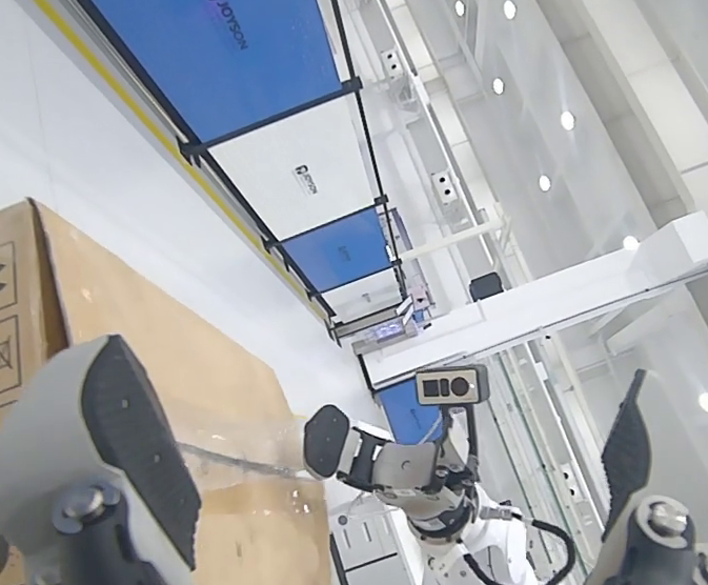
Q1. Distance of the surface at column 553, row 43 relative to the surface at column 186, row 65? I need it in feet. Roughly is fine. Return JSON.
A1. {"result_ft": 26}

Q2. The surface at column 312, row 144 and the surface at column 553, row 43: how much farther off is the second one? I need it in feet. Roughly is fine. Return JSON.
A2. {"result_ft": 17}

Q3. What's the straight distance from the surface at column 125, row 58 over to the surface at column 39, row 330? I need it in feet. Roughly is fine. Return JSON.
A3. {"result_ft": 9}

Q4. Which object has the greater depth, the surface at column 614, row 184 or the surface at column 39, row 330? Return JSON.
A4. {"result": "surface at column 614, row 184"}

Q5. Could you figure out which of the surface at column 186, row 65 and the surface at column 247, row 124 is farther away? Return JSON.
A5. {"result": "surface at column 247, row 124"}

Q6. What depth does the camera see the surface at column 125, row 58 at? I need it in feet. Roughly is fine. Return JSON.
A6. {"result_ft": 9}

